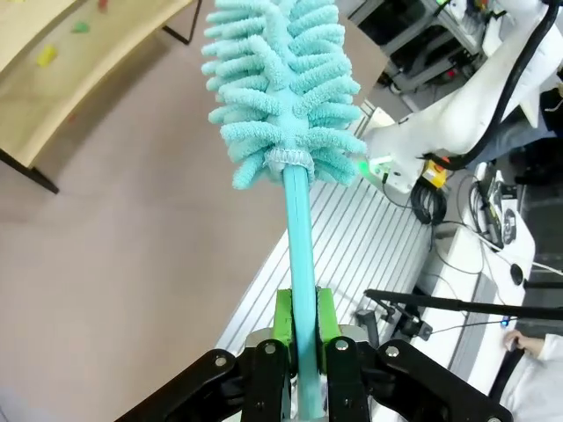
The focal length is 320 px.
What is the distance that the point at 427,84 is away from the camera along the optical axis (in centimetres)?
227.1

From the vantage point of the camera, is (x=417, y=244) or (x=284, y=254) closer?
(x=284, y=254)

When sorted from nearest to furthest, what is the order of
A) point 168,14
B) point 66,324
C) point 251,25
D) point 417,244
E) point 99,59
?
point 251,25 → point 99,59 → point 168,14 → point 66,324 → point 417,244

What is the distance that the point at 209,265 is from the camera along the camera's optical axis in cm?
57.0

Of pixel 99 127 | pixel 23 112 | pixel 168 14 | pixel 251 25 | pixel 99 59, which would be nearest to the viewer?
pixel 251 25

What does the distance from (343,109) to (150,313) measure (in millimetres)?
518

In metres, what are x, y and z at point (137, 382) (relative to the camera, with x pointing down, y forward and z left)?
(0.306, 0.488, 0.270)

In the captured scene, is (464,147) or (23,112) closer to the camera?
(23,112)

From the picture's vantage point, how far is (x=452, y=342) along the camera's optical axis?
858 mm

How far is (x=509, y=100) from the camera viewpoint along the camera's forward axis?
455 millimetres

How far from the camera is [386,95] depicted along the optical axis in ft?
6.865

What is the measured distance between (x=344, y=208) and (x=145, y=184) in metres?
0.535

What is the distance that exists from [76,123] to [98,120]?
45 millimetres

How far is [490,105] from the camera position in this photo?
495 mm

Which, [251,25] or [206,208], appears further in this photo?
[206,208]

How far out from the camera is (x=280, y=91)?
0.412 feet

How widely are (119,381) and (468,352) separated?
3.295ft

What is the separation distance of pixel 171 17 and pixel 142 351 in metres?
0.573

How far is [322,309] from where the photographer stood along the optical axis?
12.5 cm

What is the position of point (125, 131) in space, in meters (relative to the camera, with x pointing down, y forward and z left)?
(-0.157, 0.529, 0.295)

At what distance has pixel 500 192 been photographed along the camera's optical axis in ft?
3.323

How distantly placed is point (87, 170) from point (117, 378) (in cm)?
38.1

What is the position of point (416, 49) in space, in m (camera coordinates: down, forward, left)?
(-1.197, 1.945, -0.949)
